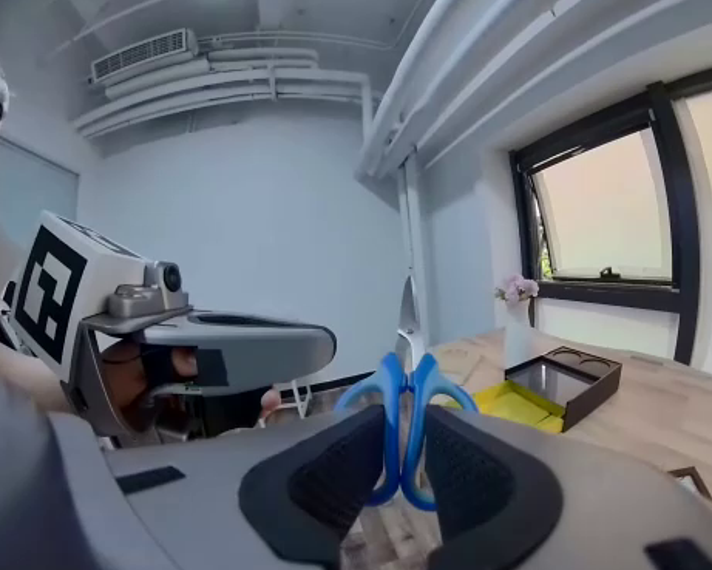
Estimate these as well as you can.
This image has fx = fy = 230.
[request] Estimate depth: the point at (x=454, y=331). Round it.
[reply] Depth: 167 centimeters.
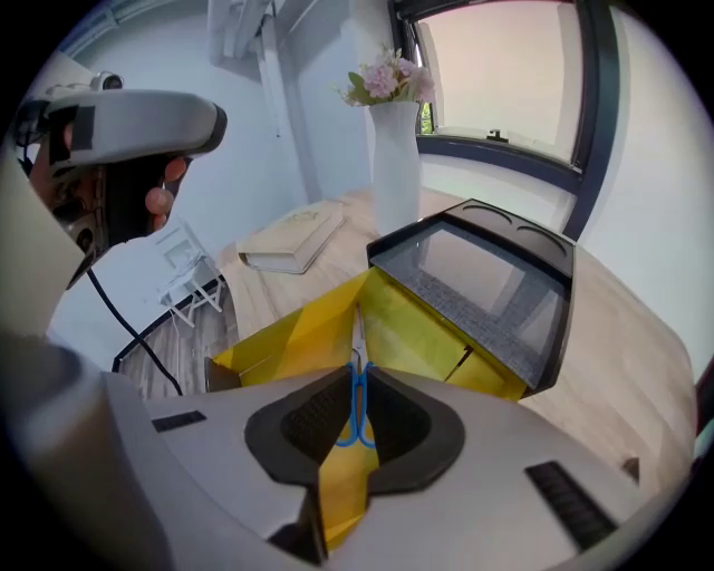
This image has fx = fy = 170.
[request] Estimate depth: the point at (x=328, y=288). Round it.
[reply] Depth: 26 centimeters.
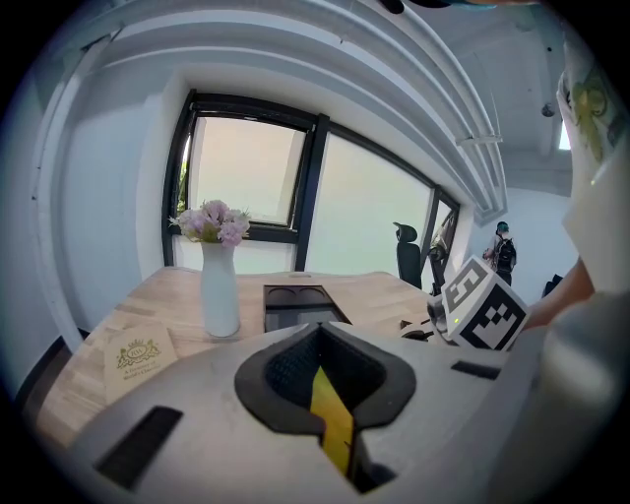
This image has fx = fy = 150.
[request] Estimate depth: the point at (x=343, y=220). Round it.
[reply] Depth: 123 centimeters.
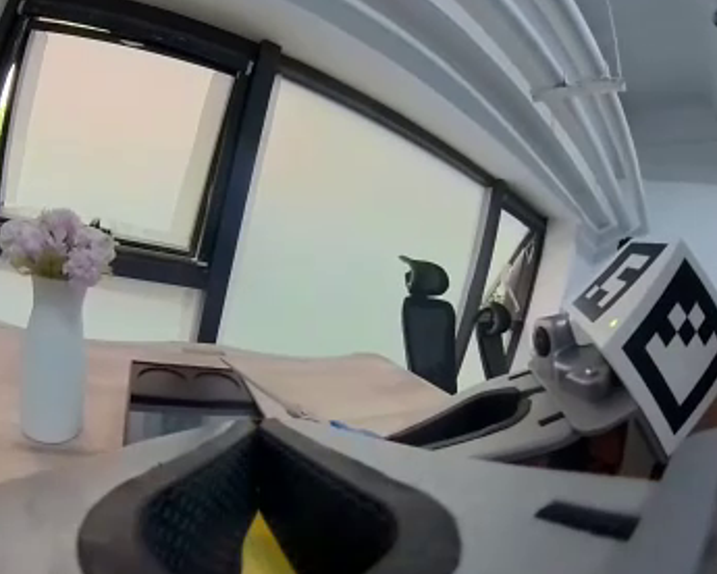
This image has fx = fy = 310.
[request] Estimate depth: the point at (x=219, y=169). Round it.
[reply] Depth: 97 centimeters.
